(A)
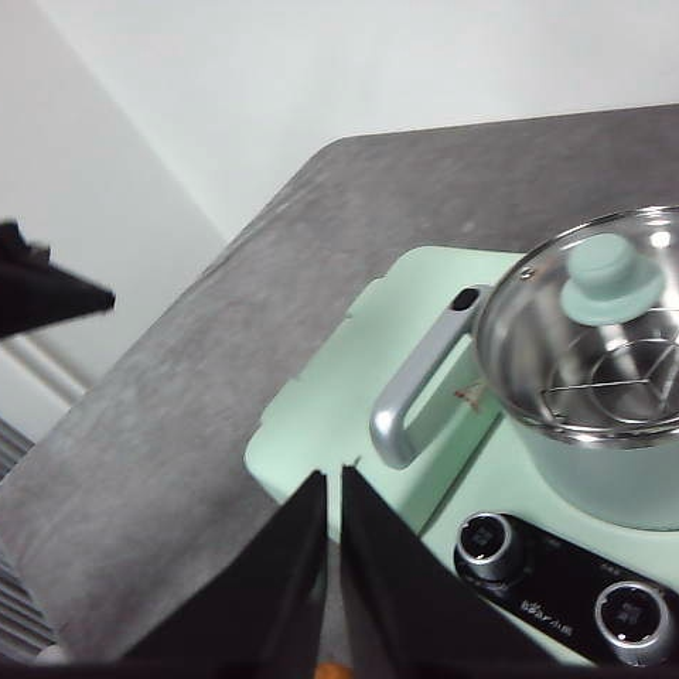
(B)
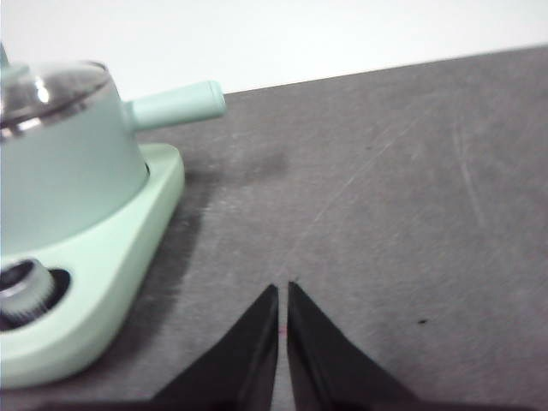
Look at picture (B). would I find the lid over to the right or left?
left

